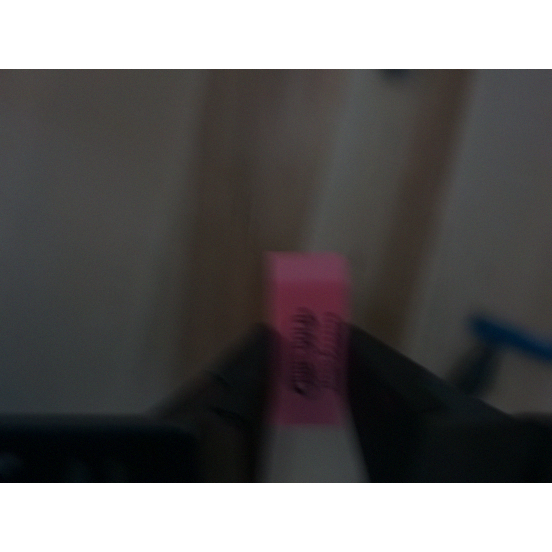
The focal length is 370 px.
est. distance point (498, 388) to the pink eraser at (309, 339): 87 millimetres.
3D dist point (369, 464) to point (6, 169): 126 millimetres.
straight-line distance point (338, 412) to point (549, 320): 95 millimetres.
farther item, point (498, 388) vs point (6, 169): Point (498, 388).
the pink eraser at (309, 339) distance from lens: 101 millimetres.
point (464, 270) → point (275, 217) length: 71 millimetres.
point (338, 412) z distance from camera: 106 millimetres.
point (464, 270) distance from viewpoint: 133 millimetres.
